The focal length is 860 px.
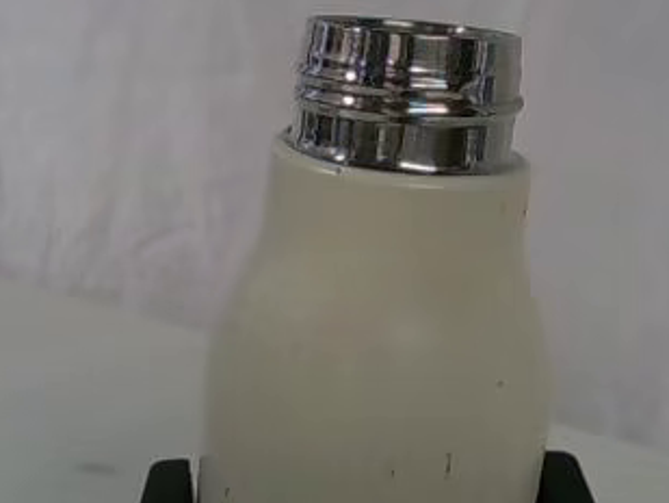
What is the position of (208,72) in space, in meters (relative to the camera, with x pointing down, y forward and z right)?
(-0.123, 0.581, -0.086)

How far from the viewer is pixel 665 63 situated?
47.2 centimetres

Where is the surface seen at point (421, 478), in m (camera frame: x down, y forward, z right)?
(0.036, 0.137, 0.014)

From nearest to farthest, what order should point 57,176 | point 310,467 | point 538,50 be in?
point 310,467, point 538,50, point 57,176

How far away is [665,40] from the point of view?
1.537 feet

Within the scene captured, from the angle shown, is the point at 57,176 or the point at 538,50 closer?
the point at 538,50

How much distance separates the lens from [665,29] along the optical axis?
0.467 metres

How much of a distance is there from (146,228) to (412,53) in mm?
533

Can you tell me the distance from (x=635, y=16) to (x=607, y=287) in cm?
16.0

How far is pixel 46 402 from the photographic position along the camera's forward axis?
0.464 m

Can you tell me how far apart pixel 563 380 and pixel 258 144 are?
9.95 inches

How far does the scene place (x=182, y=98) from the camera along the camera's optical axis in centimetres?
59.5

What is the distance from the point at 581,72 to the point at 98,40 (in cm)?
34.0

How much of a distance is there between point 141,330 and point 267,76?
18.7cm

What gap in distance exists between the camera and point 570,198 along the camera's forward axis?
509mm

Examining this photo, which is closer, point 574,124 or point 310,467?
point 310,467

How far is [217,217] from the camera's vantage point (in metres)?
0.609

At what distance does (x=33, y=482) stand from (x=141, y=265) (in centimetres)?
27.0

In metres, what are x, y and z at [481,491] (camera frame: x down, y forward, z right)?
(0.039, 0.142, 0.024)

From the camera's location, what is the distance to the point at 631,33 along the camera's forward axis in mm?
474

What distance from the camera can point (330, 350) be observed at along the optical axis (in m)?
0.133

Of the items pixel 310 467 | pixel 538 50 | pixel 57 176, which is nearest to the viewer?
pixel 310 467

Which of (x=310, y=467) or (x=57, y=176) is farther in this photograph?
(x=57, y=176)
